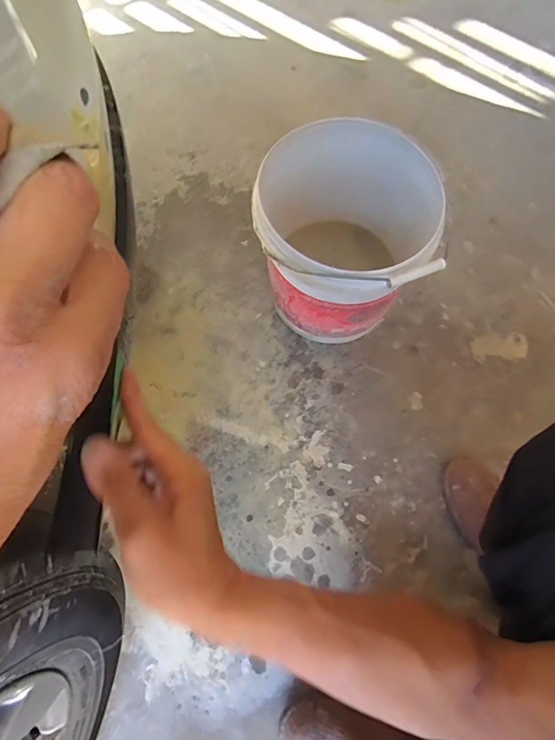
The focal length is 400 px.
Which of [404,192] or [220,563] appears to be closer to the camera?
[220,563]

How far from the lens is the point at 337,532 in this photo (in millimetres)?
641

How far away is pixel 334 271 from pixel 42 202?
417mm

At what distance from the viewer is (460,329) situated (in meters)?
0.758

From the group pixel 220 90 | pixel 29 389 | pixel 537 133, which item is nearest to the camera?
pixel 29 389

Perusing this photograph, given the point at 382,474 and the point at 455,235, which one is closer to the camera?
the point at 382,474

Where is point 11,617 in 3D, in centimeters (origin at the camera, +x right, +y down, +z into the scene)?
(-17.2, 16.0, 25.9)

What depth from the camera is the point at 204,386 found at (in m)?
0.735

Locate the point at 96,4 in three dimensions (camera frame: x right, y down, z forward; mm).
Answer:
(-487, -983, 1082)

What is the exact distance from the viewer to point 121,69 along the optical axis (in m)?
1.063

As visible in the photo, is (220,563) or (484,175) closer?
(220,563)

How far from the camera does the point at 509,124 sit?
952 mm

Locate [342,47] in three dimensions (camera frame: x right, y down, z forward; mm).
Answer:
(163, -816, 1017)

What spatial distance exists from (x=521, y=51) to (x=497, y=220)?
1.672 feet

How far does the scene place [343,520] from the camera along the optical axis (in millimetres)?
648

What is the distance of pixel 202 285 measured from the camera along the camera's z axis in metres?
0.812

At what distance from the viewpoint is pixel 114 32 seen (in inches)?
41.23

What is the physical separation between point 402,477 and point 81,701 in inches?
20.40

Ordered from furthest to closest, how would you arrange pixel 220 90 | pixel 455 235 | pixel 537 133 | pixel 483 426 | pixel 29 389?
pixel 220 90 → pixel 537 133 → pixel 455 235 → pixel 483 426 → pixel 29 389

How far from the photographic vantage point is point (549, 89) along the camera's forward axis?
967mm

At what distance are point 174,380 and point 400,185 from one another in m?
0.502

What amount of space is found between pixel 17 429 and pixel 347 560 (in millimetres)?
611

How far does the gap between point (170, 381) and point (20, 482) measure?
0.630 meters
